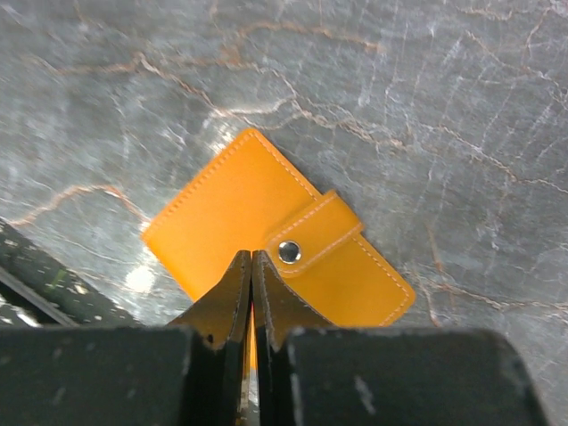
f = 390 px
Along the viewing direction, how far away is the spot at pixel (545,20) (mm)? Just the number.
171
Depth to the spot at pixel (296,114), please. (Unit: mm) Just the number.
180
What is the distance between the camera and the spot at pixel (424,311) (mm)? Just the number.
180
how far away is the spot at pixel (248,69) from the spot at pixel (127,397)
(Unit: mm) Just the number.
172
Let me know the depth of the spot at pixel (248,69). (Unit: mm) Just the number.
180
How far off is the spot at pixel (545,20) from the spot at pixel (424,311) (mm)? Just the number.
135
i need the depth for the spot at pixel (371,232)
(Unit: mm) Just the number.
180
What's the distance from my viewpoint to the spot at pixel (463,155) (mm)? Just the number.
175
